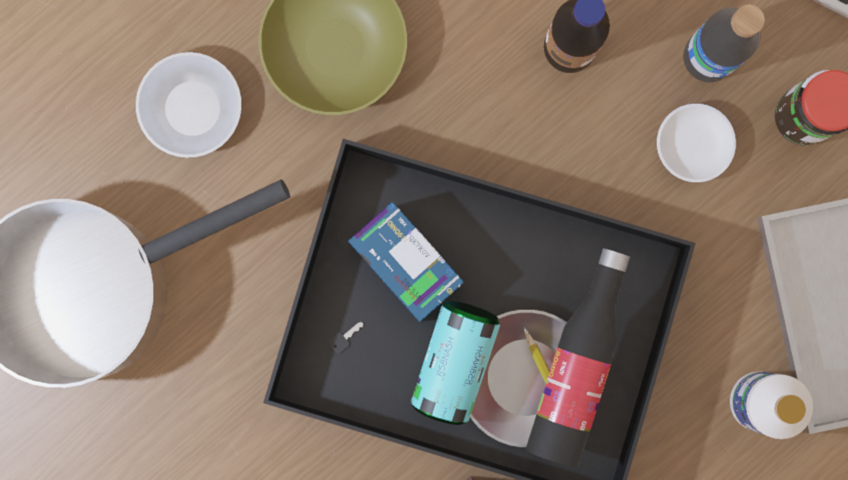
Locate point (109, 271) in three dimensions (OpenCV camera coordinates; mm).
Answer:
(-355, 36, 1852)

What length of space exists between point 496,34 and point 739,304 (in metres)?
0.411

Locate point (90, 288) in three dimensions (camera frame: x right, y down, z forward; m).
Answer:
(-0.376, 0.055, 1.851)

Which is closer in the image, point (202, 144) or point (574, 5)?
point (574, 5)

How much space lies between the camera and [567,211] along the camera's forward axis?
181.1 cm

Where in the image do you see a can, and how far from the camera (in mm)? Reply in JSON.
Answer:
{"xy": [455, 362], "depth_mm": 1755}

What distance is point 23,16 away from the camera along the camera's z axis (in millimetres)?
1870

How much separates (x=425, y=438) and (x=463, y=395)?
105 mm

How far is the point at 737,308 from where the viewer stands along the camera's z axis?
1853 millimetres

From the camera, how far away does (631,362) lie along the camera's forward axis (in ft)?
6.061

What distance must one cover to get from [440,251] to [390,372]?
147mm

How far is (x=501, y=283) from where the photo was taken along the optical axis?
185.2 centimetres

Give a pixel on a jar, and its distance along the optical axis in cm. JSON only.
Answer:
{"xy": [814, 108], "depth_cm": 172.1}

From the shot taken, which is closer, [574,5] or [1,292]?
[574,5]

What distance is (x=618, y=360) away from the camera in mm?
1847

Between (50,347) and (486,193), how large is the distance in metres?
0.521

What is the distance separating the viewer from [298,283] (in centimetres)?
185.5

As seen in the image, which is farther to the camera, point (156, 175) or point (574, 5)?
point (156, 175)

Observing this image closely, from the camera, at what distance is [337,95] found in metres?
1.854
